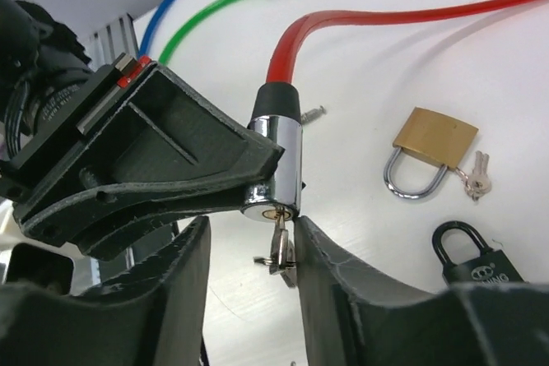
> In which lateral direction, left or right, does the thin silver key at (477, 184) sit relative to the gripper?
The side of the gripper that the thin silver key at (477, 184) is on is the right.
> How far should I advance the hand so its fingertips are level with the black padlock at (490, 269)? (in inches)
Along where the gripper points, the separation between its tips and the black padlock at (490, 269) is 1.9 in.
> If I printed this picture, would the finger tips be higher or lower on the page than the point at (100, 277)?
In the picture, the finger tips appear higher than the point at (100, 277).
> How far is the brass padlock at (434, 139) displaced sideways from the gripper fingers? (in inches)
The left/right gap between the gripper fingers and the brass padlock at (434, 139) measures 7.3 in to the right.
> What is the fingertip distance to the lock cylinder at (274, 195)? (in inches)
The distance separating the lock cylinder at (274, 195) from the fingertips is 0.8 in.
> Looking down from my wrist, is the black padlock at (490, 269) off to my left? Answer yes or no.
No.
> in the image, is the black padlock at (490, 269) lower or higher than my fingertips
The black padlock at (490, 269) is lower in the image.
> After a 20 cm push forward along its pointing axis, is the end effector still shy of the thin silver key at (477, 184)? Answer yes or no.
No.
